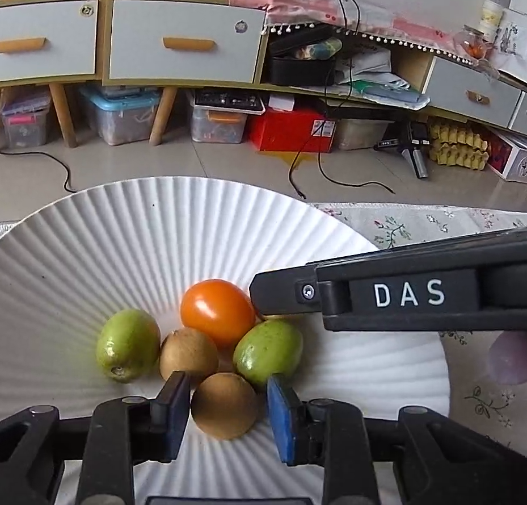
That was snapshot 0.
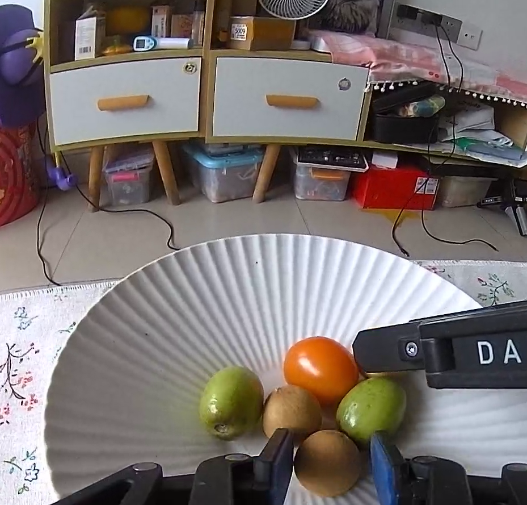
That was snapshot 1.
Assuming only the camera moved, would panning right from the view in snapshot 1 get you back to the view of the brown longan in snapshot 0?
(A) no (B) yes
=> B
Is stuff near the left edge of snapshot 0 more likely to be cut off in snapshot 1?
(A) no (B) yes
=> A
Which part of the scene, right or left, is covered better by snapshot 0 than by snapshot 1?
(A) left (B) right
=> B
